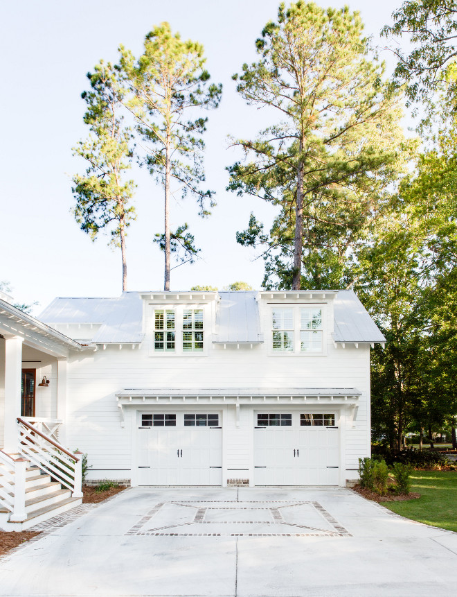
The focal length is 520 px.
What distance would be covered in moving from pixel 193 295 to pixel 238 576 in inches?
373

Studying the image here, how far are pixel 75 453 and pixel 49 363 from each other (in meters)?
3.49

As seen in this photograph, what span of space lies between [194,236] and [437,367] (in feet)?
37.0

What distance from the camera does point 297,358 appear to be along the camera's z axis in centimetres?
1499

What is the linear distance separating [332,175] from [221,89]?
5.90 metres

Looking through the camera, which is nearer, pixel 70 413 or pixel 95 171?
pixel 70 413

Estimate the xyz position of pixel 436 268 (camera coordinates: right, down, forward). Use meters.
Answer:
(7.05, -1.01, 17.56)

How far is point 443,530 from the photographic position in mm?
9211

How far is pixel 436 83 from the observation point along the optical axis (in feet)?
41.3

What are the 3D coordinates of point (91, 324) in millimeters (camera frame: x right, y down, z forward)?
(-4276, 797, 16125)

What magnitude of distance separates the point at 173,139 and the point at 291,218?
7167mm

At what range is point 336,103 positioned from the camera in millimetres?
20578

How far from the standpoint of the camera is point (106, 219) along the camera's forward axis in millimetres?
23469

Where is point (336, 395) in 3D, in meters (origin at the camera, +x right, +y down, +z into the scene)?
(2.91, 2.62, 14.02)

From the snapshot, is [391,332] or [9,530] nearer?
[9,530]

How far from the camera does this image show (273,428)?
14688mm

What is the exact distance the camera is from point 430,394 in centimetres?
2042

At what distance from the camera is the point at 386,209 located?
953 inches

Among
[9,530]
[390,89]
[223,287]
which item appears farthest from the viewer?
[223,287]

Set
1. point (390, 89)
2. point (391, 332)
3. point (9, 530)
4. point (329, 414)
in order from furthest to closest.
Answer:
1. point (391, 332)
2. point (329, 414)
3. point (390, 89)
4. point (9, 530)

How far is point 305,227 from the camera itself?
26391 mm

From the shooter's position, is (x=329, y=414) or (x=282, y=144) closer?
(x=329, y=414)

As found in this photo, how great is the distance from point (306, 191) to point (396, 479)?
1268 cm
